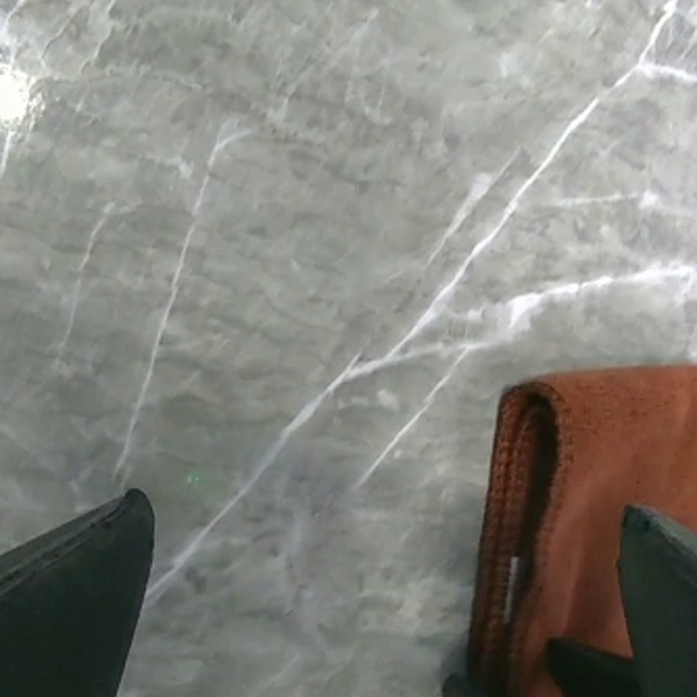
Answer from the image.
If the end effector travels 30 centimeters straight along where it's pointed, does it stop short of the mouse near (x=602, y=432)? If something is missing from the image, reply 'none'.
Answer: none
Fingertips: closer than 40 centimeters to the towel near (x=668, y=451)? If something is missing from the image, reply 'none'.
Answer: yep
